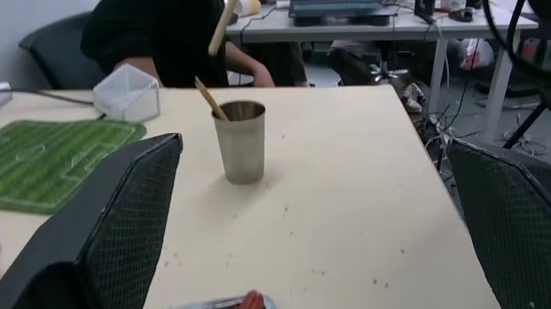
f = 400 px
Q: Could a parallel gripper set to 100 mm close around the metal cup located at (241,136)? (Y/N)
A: Y.
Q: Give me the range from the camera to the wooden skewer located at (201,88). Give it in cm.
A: Looks like 44.8 cm.
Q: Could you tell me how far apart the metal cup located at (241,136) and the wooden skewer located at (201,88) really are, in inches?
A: I'd say 2.8 in.
